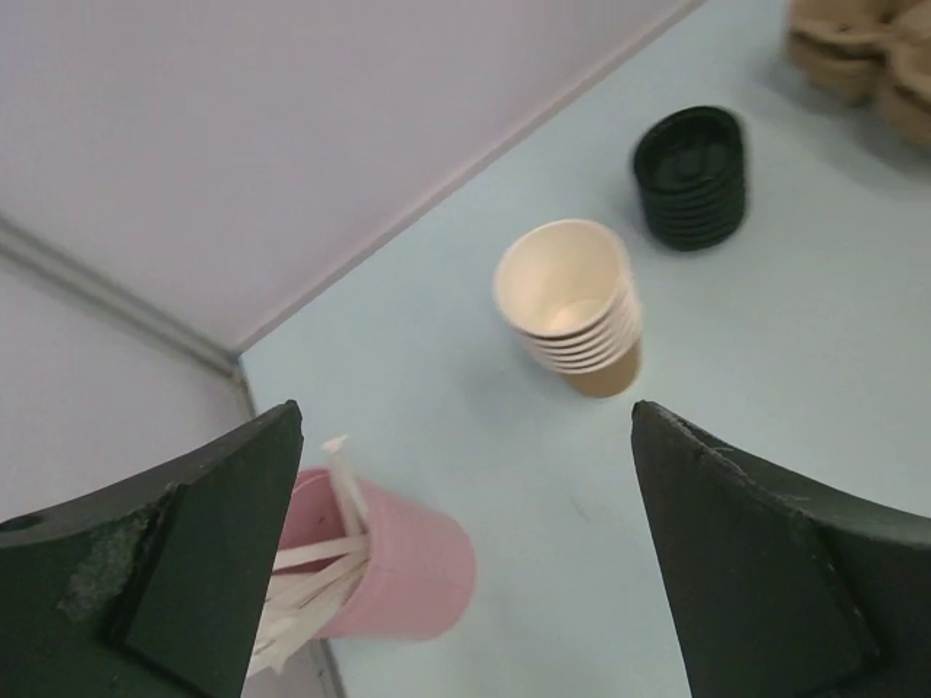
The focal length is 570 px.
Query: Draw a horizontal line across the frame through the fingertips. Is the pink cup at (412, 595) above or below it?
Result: Below
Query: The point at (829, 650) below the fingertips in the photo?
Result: Yes
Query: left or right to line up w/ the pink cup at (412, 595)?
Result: Left
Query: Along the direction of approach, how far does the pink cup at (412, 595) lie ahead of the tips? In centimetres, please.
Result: 3.3 centimetres
